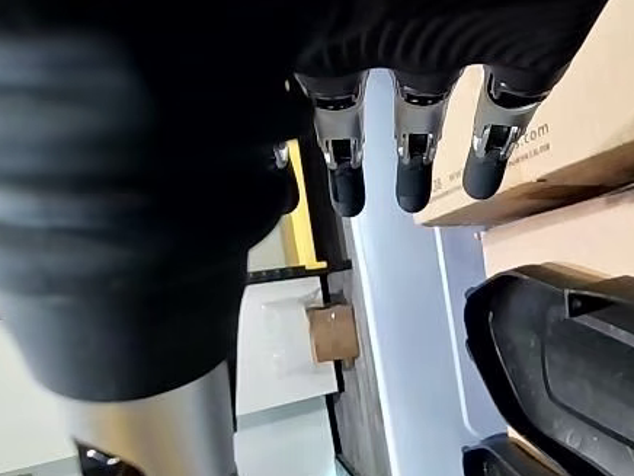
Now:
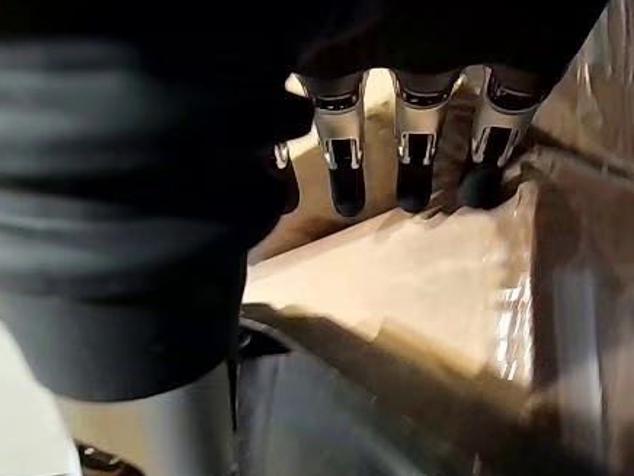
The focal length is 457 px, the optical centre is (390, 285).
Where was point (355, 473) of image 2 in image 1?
out of view
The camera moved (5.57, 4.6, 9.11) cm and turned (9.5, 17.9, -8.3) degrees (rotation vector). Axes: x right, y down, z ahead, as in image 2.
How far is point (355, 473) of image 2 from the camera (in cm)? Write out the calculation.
Same point in image 1: out of view, so can't triangulate
Depth ≈ 15.9 cm
